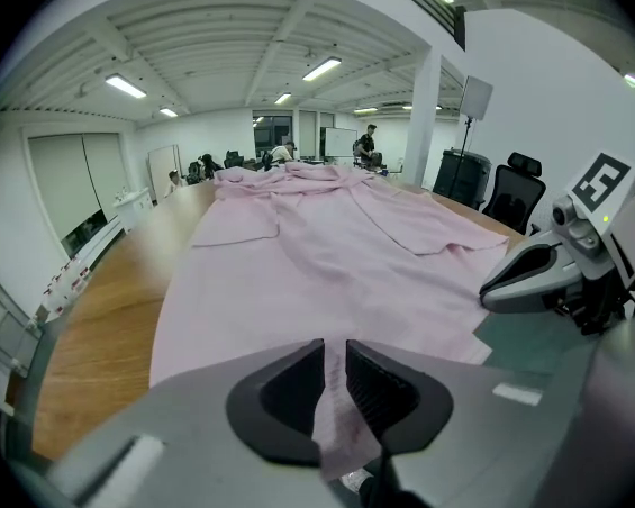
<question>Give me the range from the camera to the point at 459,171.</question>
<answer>146.4 centimeters</answer>
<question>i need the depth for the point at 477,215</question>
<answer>39.1 centimeters</answer>
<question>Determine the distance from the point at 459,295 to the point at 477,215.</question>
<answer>44.7 centimeters</answer>
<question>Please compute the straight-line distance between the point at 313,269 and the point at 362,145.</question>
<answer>454.5 centimeters</answer>
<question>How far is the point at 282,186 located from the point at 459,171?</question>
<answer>212.0 centimeters</answer>
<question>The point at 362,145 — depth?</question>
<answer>368.5 centimeters</answer>
